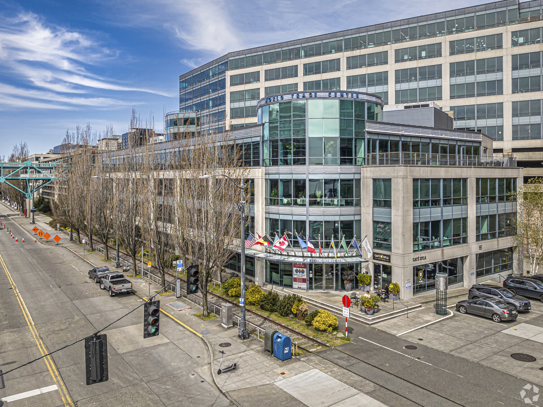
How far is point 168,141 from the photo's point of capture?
1980 inches

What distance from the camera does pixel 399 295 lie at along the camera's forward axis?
31.2 metres

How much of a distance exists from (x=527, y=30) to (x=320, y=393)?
5774cm

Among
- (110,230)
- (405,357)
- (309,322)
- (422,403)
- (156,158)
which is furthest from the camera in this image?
(110,230)

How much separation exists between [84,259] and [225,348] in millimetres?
33793

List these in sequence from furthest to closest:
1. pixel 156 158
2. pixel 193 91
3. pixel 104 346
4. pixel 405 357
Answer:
pixel 193 91, pixel 156 158, pixel 405 357, pixel 104 346

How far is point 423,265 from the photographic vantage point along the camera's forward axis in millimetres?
32903

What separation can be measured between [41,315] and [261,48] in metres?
53.1

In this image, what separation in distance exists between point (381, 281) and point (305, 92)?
17.9 metres

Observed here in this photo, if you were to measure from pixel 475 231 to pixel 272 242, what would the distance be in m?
20.1

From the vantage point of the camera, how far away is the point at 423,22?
184 ft

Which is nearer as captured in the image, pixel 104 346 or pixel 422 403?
pixel 104 346

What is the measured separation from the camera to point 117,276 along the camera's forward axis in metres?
33.8

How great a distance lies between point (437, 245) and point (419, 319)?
9.36m

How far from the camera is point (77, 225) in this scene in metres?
55.8

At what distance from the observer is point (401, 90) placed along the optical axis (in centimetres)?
5718

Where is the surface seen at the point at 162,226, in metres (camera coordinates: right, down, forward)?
(-9.64, 2.00, 33.28)

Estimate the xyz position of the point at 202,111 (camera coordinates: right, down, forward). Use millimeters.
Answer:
(-13147, -17646, 72002)

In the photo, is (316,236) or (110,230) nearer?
(316,236)

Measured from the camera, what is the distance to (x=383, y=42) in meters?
58.1

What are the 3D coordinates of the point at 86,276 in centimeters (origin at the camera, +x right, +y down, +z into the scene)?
(-1953, 766, 3976)

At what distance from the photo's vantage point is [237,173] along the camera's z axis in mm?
31610

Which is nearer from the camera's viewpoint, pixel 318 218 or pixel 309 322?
pixel 309 322
